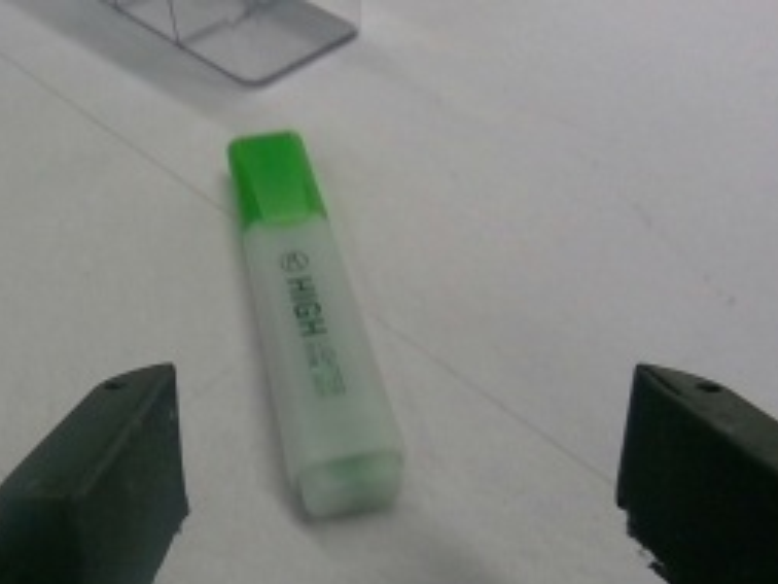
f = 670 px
What would you say the width of the green highlighter is, in inches? Spell it out. Answer: One inch
Give me the depth of the white desk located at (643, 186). I need it in inches. Spell it out. Answer: Eight inches
Work out how far the white desk is from the green highlighter located at (313, 325). I need it in inches. Spell it out. Answer: Five inches
